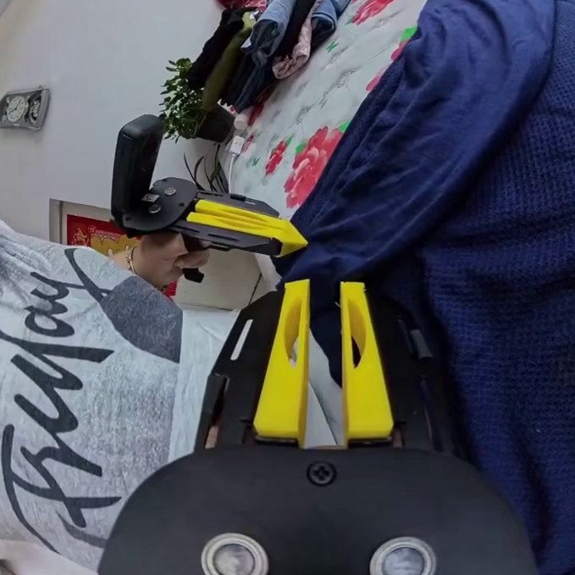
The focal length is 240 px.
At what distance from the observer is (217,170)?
1210 millimetres

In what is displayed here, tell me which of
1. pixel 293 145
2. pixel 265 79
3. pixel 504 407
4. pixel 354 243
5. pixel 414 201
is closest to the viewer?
pixel 504 407

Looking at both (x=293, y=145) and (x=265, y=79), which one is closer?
(x=293, y=145)

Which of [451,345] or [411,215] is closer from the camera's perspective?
[451,345]

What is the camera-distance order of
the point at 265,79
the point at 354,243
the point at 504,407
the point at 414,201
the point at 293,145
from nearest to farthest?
the point at 504,407 → the point at 414,201 → the point at 354,243 → the point at 293,145 → the point at 265,79

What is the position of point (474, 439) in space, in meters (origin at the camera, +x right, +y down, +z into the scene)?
(0.092, 0.077, 0.080)

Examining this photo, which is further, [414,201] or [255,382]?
[414,201]

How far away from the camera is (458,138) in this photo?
0.361 feet

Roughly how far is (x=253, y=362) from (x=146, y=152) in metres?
0.192

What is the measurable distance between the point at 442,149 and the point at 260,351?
0.550 feet

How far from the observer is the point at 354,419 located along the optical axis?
2.33 inches

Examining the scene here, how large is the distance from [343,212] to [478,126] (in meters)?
0.132

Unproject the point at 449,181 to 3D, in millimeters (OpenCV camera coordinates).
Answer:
(88, -60, 105)

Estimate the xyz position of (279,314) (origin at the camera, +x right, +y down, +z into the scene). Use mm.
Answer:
(-3, 11, 98)

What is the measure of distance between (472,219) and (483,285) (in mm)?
39

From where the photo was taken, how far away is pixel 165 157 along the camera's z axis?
1.242 metres

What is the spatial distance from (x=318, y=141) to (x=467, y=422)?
13.31 inches

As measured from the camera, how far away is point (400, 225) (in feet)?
0.483

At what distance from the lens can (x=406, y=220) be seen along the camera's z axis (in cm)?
14.4

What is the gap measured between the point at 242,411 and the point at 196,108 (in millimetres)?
1154

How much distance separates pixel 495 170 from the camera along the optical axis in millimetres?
91

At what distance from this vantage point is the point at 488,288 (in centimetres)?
9.3

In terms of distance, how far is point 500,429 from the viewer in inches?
2.79
